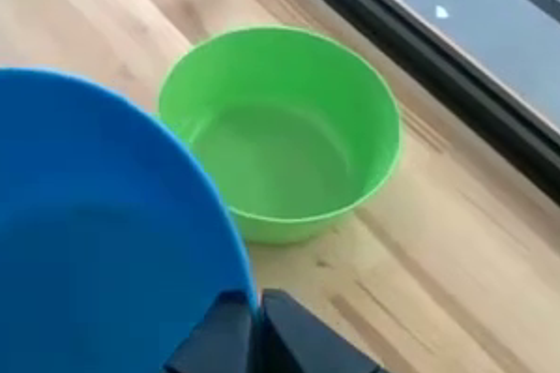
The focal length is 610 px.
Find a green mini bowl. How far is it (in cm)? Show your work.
Location: (278, 105)
Edge pixels: (227, 34), (349, 210)
Span in the image = √((349 − 227)² + (210 − 34)²) = 214 px
Real span ≈ 11.2 cm
Distance from the camera = focal length × real span ÷ span in the image = 610 × 11.2 ÷ 214 = 31.9 cm
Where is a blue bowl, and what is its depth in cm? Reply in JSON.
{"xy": [8, 212], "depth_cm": 14.9}
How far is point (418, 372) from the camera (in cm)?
27.6
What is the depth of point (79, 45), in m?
0.37
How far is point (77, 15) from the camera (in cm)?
38.5
